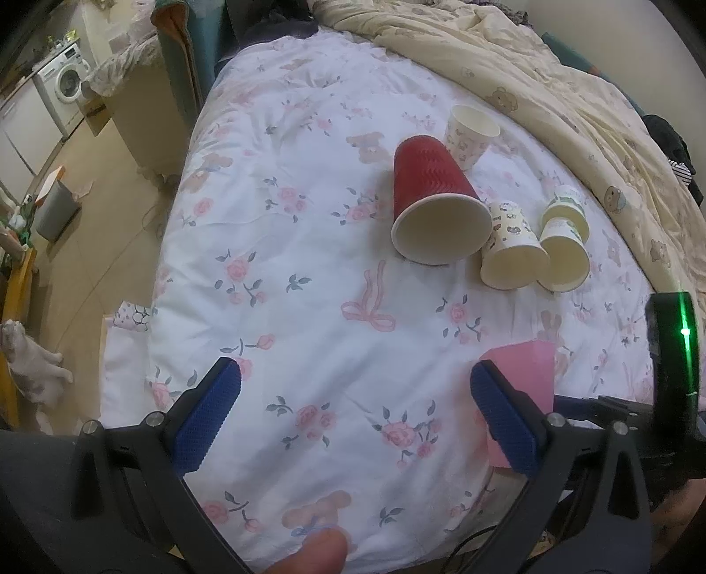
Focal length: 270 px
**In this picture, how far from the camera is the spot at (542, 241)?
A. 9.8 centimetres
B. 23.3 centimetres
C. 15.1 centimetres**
B

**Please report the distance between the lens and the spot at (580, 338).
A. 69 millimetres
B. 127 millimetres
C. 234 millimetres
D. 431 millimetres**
C

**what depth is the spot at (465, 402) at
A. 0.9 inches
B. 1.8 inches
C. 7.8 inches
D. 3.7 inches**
C

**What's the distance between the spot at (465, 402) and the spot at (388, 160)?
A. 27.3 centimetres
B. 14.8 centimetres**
A

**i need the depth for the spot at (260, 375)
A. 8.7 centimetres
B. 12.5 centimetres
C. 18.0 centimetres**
C

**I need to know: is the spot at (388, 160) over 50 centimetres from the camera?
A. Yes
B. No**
B

